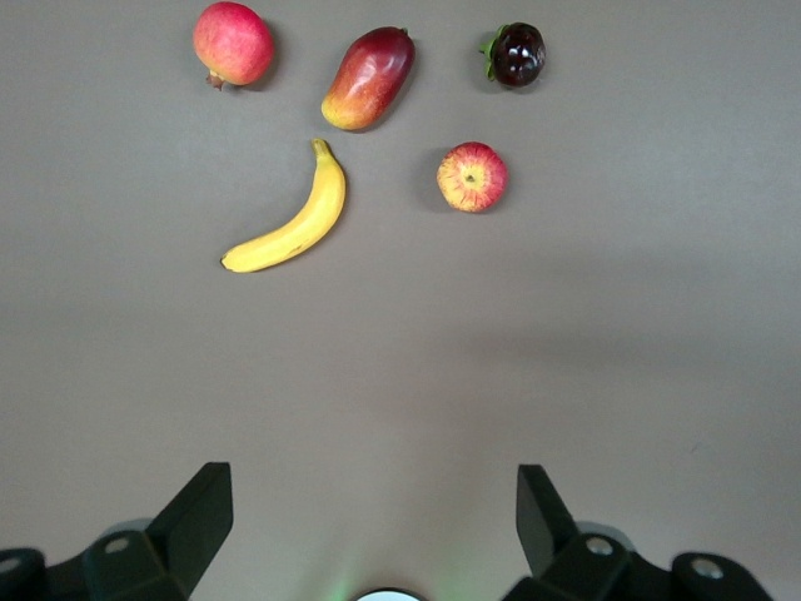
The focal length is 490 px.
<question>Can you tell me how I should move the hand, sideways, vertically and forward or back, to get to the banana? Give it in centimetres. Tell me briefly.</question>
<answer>13.0 centimetres left, 9.9 centimetres up and 41.0 centimetres forward in the gripper frame.</answer>
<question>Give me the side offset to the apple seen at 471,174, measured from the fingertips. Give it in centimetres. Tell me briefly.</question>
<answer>8.0 centimetres right, approximately.</answer>
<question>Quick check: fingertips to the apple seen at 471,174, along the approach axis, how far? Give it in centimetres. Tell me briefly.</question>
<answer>About 36.4 centimetres along the axis.</answer>
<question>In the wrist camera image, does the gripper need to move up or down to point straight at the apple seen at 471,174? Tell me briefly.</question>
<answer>The answer is up.</answer>
